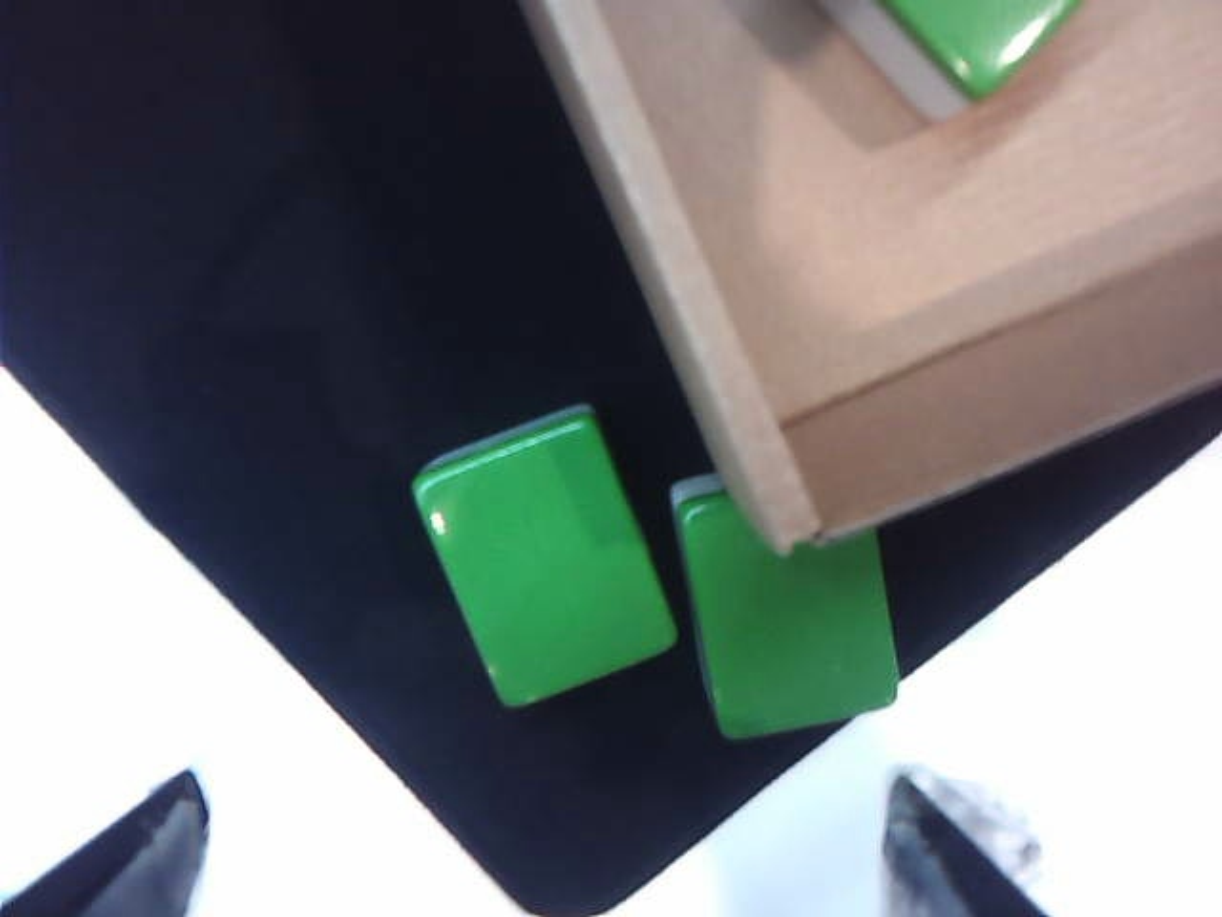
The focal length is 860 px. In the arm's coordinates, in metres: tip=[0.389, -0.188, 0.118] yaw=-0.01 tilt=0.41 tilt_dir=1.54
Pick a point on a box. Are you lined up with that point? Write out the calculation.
Box: at (902, 304)
Spot straight below the gripper: (570, 651)
Gap right in the picture ~ 0.060 m
Gap up in the picture ~ 0.062 m
Picture right, in the arm's axes = (cos(yaw), sin(yaw)) = (cos(-0.01), sin(-0.01)) = (1.000, -0.010)
Picture up, in the arm's axes = (-sin(yaw), cos(yaw)) = (0.010, 1.000)
Move = gap right * picture right + gap up * picture up = 0.060 * (1.000, -0.010) + 0.062 * (0.010, 1.000) = (0.061, 0.061) m
Target = tip + move = (0.389, -0.188) + (0.061, 0.061) = (0.450, -0.127) m
Length of the move = sqrt(0.061**2 + 0.061**2) = 0.086 m
Lined up (within 0.02 m)? 0.086 >= 0.02, so no
